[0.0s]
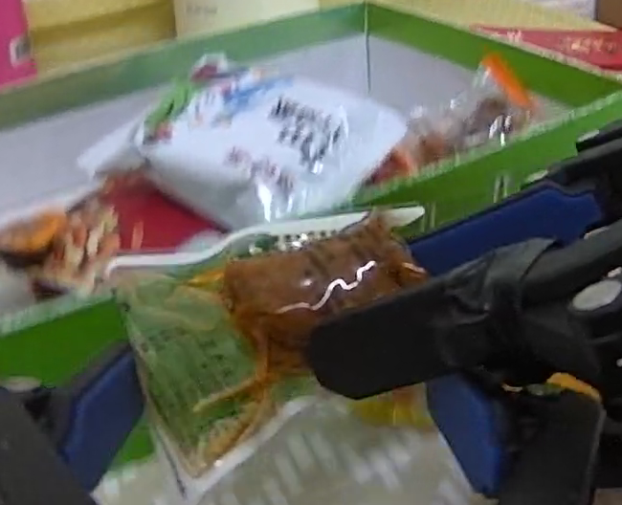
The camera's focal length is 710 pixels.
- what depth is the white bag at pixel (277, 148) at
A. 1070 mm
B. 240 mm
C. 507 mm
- B. 240 mm
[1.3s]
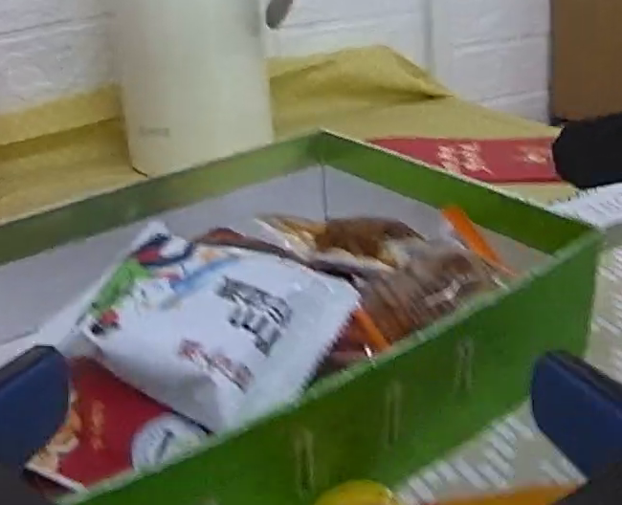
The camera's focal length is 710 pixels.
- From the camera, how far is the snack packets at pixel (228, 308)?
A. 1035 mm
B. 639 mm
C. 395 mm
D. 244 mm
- D. 244 mm
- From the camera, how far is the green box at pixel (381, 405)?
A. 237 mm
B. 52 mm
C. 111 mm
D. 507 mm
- A. 237 mm
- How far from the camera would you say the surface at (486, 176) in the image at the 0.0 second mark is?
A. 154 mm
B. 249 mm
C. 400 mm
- B. 249 mm
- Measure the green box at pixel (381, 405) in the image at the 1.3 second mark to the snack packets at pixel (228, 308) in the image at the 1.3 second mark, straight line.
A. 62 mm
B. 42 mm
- A. 62 mm
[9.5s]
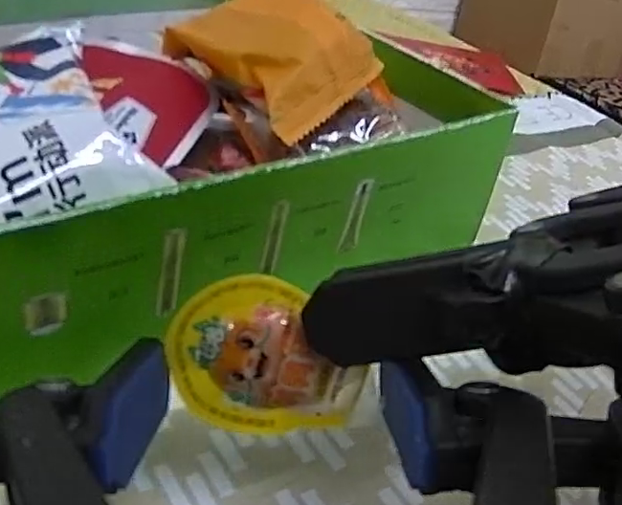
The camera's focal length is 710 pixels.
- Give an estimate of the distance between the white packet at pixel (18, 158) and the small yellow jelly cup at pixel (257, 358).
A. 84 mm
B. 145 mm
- A. 84 mm
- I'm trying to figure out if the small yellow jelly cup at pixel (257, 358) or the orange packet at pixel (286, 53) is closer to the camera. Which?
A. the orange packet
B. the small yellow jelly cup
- B. the small yellow jelly cup
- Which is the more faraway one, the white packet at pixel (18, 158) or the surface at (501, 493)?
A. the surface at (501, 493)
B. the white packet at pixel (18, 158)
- B. the white packet at pixel (18, 158)
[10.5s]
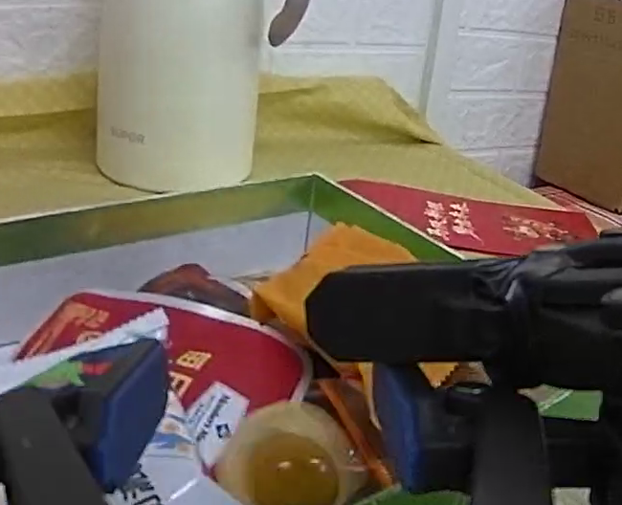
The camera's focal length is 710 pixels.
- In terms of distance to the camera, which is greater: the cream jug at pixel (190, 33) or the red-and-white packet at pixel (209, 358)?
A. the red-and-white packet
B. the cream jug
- B. the cream jug
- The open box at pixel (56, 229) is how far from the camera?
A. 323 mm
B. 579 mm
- A. 323 mm
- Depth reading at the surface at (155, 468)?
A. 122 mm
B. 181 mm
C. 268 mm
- B. 181 mm
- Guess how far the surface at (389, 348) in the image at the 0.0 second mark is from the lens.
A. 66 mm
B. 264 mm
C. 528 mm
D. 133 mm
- D. 133 mm
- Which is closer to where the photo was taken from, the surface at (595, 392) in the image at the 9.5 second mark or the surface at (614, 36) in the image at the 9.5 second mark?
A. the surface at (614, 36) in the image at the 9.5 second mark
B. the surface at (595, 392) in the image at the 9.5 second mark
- B. the surface at (595, 392) in the image at the 9.5 second mark
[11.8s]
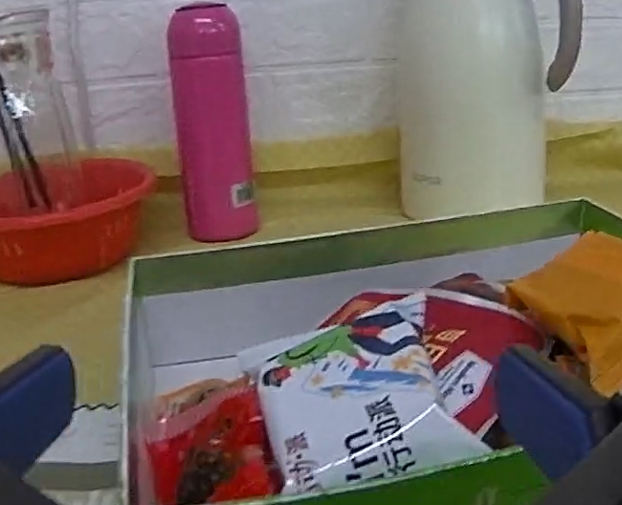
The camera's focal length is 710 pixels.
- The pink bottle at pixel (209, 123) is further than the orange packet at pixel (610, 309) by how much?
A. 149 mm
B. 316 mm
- B. 316 mm
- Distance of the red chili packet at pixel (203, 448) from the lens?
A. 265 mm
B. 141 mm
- A. 265 mm
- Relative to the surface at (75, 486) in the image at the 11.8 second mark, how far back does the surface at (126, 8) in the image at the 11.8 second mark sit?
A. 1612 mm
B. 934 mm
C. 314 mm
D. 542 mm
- C. 314 mm
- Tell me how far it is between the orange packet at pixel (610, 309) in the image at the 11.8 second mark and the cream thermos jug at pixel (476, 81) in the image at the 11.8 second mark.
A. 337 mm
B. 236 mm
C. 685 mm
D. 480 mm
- A. 337 mm
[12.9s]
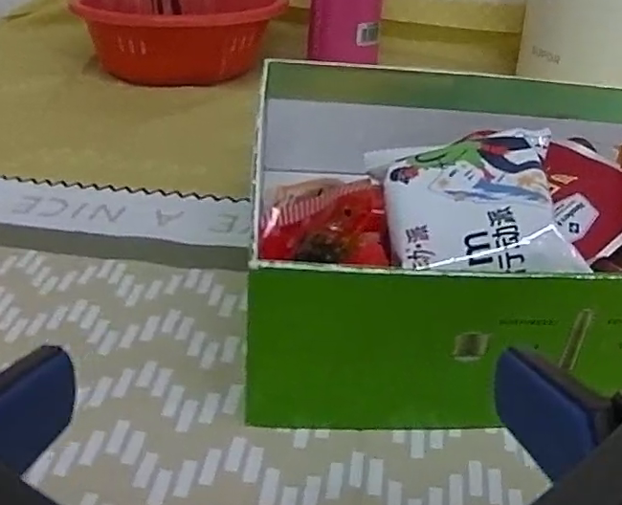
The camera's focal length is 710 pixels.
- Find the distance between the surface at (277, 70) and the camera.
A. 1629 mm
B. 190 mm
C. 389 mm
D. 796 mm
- C. 389 mm
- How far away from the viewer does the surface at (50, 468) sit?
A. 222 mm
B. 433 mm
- A. 222 mm
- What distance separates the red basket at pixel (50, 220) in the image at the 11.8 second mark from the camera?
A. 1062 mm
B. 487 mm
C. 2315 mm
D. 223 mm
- B. 487 mm
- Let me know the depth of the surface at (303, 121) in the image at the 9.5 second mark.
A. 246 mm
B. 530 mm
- A. 246 mm
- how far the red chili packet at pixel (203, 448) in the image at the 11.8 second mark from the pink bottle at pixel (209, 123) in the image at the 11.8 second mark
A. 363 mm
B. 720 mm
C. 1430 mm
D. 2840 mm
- A. 363 mm
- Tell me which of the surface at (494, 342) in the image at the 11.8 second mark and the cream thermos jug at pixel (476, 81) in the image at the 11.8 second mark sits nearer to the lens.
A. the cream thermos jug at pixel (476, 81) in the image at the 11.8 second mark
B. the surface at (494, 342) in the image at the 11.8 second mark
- B. the surface at (494, 342) in the image at the 11.8 second mark
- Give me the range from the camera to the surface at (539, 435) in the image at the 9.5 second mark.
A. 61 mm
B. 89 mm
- B. 89 mm
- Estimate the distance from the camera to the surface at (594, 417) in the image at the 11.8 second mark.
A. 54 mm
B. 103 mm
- B. 103 mm
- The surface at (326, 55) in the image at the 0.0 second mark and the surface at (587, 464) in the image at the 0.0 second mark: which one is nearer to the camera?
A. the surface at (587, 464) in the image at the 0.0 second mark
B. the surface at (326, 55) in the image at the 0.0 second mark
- A. the surface at (587, 464) in the image at the 0.0 second mark
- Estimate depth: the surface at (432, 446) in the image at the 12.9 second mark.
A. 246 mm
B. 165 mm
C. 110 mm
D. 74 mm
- A. 246 mm
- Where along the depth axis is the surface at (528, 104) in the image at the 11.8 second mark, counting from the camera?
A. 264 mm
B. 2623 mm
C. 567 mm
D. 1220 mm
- C. 567 mm
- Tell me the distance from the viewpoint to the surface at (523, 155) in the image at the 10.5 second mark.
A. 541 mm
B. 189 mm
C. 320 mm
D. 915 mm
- D. 915 mm
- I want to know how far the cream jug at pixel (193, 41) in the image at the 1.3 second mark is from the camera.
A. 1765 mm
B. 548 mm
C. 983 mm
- B. 548 mm
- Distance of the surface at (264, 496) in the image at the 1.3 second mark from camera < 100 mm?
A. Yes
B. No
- B. No
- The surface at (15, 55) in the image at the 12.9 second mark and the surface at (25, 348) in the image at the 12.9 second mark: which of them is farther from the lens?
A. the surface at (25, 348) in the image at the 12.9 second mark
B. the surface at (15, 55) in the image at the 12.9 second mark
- B. the surface at (15, 55) in the image at the 12.9 second mark
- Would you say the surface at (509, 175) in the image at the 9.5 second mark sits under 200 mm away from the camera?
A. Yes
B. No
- B. No
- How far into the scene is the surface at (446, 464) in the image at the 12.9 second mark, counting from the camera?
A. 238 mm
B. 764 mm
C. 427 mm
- A. 238 mm
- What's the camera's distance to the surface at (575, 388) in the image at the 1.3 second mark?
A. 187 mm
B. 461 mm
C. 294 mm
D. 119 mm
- D. 119 mm
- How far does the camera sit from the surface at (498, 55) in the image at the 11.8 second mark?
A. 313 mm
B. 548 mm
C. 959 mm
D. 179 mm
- B. 548 mm
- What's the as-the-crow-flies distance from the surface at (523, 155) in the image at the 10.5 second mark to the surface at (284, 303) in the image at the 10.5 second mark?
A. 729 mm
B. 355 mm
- A. 729 mm
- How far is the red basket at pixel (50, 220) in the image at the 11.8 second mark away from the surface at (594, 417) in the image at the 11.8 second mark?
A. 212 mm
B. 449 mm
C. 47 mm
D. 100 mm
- B. 449 mm
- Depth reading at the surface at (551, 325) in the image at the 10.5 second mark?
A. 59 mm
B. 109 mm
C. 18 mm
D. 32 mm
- B. 109 mm
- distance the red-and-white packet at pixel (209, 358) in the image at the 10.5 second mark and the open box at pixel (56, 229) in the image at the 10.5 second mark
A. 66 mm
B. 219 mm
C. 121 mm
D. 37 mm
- C. 121 mm
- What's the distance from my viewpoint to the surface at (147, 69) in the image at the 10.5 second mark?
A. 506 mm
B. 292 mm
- A. 506 mm
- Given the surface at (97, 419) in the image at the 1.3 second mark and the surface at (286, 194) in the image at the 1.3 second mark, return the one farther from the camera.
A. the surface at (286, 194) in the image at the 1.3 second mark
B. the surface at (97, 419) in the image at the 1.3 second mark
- A. the surface at (286, 194) in the image at the 1.3 second mark
